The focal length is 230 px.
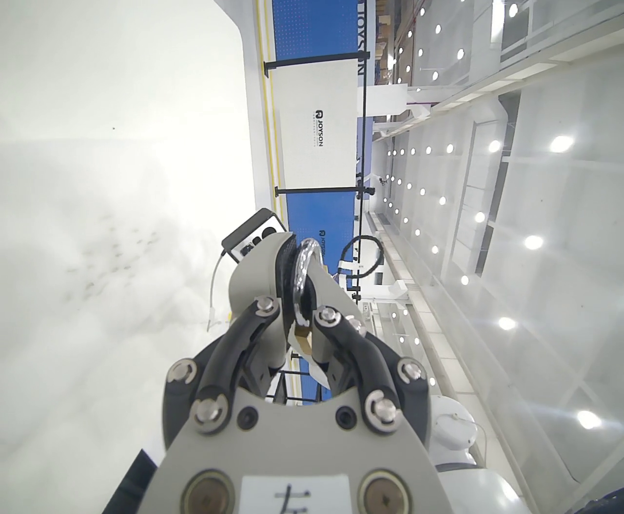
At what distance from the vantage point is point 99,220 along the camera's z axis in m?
0.213

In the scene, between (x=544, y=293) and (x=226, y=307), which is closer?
(x=226, y=307)

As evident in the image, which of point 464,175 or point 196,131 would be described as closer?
point 196,131

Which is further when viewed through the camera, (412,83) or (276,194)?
(412,83)

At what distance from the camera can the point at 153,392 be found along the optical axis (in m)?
0.299

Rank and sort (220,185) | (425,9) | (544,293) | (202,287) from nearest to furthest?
(202,287)
(220,185)
(544,293)
(425,9)

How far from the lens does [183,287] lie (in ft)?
1.153

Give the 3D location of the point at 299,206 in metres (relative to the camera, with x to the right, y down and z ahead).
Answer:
(-0.048, -0.732, 3.319)

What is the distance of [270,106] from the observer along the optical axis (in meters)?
2.832

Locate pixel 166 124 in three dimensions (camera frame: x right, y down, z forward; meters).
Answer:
(-0.178, -0.174, 0.294)

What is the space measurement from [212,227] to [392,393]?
421 mm

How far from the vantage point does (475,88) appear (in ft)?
11.617

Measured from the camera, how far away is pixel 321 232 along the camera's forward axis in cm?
341.1

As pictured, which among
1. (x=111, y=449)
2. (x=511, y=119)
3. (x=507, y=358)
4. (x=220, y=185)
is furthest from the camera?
(x=507, y=358)

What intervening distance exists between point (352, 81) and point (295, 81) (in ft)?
2.154

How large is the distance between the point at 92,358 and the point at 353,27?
3.368 meters

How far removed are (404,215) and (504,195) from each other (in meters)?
2.995

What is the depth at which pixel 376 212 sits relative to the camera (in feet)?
22.422

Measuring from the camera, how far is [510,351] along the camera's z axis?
146.64 inches

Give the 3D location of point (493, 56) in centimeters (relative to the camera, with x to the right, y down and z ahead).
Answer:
(293.9, -310.2, 324.1)

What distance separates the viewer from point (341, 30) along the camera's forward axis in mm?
2345

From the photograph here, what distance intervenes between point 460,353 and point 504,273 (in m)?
2.093

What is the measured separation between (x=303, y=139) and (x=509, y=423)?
18.537ft
